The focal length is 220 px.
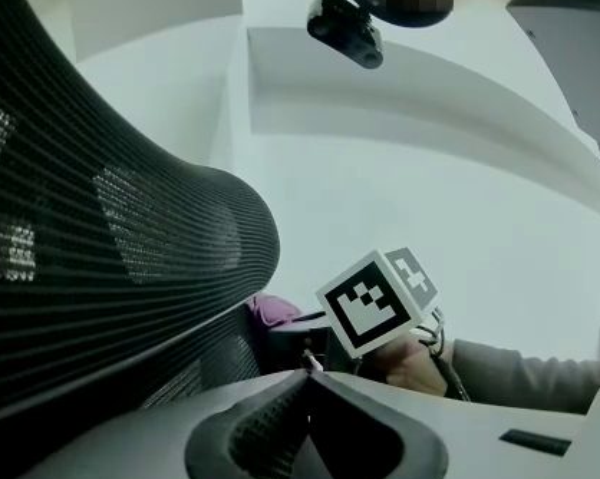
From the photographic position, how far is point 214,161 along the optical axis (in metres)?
0.24

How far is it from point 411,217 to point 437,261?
4.38 inches

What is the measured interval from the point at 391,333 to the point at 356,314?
0.03 m

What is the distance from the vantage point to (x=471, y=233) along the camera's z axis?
43.1 cm

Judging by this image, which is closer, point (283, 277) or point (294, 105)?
point (283, 277)

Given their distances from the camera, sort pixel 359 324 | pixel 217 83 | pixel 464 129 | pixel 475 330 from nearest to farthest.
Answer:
1. pixel 359 324
2. pixel 217 83
3. pixel 475 330
4. pixel 464 129

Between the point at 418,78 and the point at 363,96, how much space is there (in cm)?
13.9

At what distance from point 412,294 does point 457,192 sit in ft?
1.48

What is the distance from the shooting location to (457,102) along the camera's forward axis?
0.46m

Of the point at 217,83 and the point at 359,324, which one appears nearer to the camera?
the point at 359,324

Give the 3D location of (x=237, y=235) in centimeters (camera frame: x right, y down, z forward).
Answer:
(-5.7, -0.4, 19.1)

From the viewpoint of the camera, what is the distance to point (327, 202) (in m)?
0.43

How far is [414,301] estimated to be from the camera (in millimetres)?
137

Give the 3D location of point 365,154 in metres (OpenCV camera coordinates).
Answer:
(0.143, -0.191, 0.457)

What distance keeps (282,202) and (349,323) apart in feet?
1.03

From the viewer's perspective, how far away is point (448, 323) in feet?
1.28

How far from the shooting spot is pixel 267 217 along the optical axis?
23.7 centimetres

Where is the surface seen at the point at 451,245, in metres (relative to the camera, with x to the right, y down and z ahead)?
(0.337, 0.008, 0.423)

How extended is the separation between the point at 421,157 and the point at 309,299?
0.42m

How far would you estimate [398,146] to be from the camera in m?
0.47

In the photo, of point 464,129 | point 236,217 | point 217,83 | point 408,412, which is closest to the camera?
point 408,412

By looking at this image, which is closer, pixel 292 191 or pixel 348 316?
pixel 348 316

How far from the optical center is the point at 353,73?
1.442 ft
